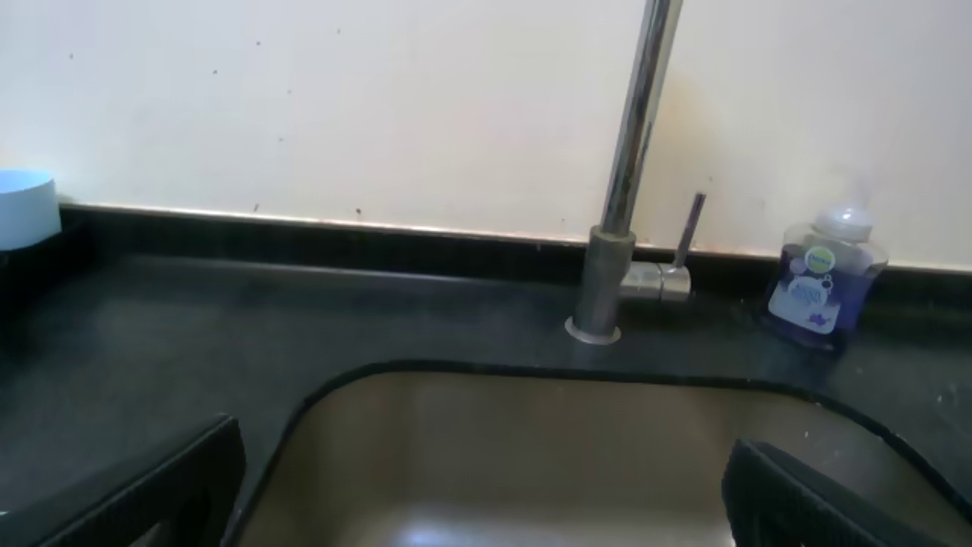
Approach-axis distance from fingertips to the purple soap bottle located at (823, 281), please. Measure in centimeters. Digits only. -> 31.1
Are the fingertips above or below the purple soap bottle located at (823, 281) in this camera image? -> below
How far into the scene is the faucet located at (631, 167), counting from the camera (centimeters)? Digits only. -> 36.3
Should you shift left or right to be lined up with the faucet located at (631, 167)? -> right
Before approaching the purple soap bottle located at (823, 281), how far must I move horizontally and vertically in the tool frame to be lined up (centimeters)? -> right 28.9, then down 12.9
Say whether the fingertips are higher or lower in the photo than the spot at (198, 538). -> higher
